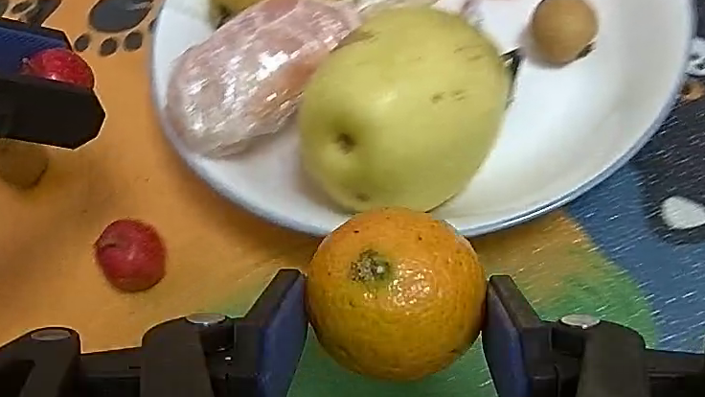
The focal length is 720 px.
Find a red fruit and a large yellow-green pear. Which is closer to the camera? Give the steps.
Red fruit: at (130, 251), depth: about 24.0 cm
Large yellow-green pear: at (402, 112), depth: about 20.4 cm
Compare the depths: 20.4 < 24.0
Answer: large yellow-green pear
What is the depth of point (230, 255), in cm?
25.5
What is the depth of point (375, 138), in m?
0.204
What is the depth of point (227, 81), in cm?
23.7
